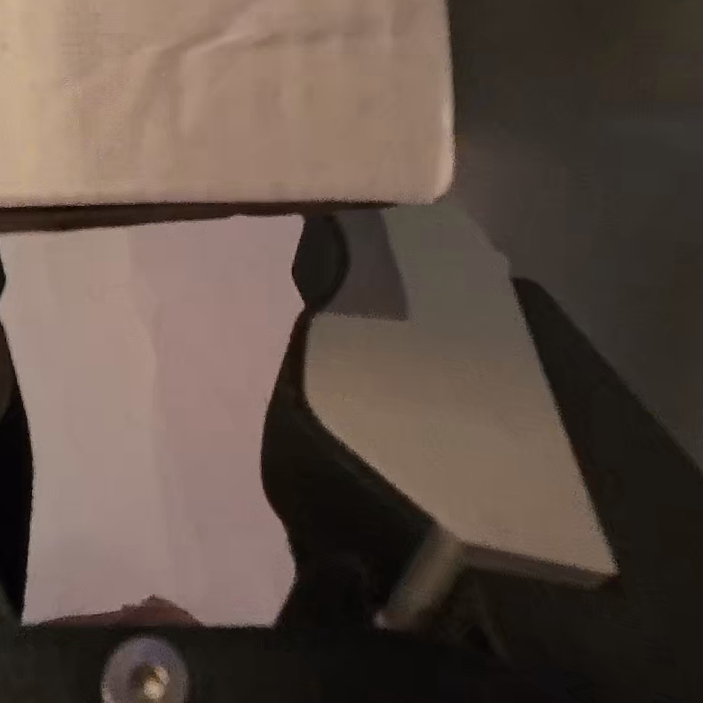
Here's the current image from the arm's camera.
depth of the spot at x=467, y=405 82 millimeters.
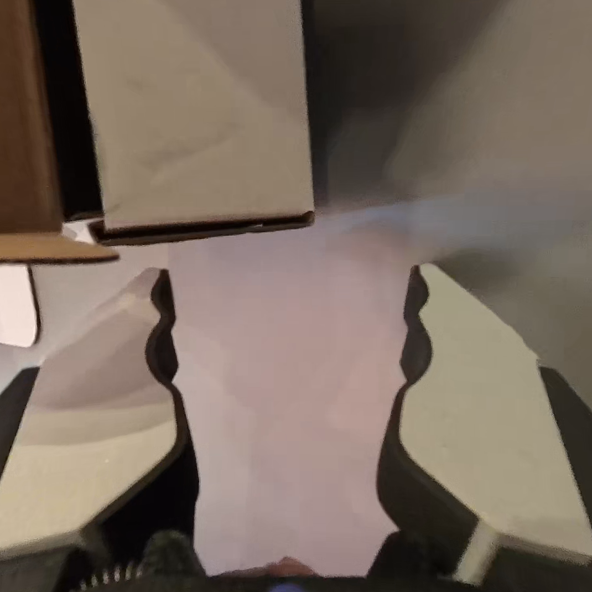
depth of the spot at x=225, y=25 94 millimeters.
